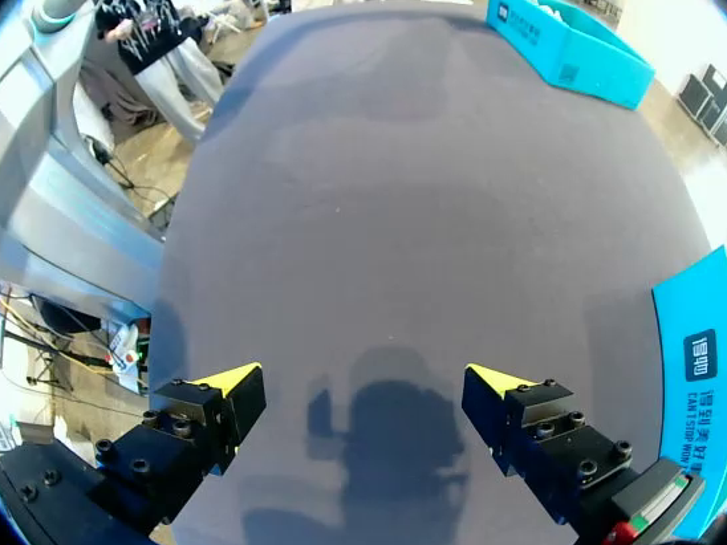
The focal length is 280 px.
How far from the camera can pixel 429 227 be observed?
0.276m

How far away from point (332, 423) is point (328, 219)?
204 mm

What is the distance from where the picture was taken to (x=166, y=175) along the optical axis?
1.458 metres

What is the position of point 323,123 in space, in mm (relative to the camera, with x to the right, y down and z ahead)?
(-57, -207, 348)

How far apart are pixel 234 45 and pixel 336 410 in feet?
12.117

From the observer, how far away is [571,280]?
0.239 m

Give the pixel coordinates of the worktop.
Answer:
(426, 167)

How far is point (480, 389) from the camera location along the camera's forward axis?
0.096 m

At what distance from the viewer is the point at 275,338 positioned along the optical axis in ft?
0.830

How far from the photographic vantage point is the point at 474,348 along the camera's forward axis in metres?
0.231

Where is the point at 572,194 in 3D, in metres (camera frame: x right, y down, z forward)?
(0.267, -0.099, 0.273)

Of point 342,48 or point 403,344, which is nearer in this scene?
point 403,344

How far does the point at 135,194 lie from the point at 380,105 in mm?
2043

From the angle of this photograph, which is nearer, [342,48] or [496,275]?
[496,275]

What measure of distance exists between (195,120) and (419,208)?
5.468ft

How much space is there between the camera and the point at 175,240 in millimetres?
309

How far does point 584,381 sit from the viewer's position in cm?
20.1

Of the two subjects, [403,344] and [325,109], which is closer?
[403,344]
